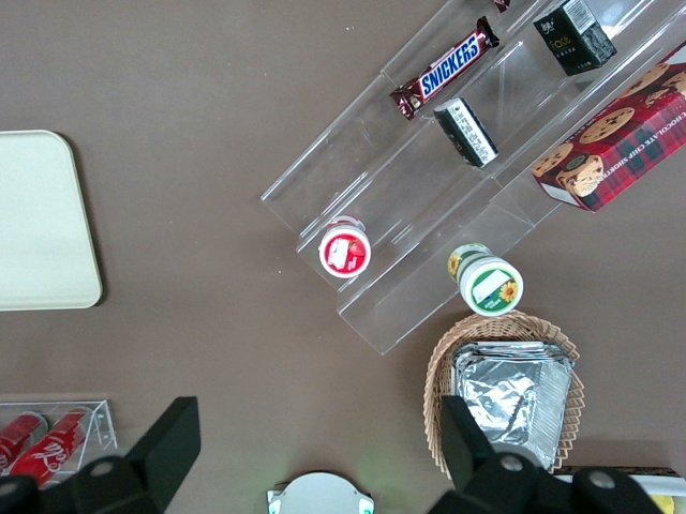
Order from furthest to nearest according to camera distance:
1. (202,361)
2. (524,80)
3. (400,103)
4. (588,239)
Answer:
(202,361) → (588,239) → (524,80) → (400,103)

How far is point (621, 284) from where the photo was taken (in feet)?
2.05

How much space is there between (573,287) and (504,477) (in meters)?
0.61

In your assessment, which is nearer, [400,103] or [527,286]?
[400,103]

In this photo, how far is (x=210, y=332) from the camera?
64.8 cm

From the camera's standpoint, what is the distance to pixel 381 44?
0.54m

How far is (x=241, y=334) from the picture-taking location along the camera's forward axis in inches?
25.52

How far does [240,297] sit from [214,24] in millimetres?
364

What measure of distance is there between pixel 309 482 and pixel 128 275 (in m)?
0.44

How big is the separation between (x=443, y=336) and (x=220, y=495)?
474 millimetres

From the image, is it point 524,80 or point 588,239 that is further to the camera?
point 588,239

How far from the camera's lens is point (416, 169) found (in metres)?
0.58

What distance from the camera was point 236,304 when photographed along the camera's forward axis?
634 millimetres

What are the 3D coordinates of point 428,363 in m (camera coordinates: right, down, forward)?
(0.122, 0.170, 0.658)

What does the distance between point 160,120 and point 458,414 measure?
0.56 meters

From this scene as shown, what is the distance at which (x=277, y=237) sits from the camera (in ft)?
1.99

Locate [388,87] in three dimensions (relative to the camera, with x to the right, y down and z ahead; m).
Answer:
(0.050, -0.215, 0.548)

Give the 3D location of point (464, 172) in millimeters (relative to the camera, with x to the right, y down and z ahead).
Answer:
(158, -111, 585)

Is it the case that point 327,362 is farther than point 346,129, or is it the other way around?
point 327,362

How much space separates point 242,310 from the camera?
2.087ft

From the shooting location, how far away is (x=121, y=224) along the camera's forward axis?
60.0cm

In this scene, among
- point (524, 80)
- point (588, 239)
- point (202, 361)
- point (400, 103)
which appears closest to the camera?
point (400, 103)

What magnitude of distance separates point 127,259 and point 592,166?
58.9cm
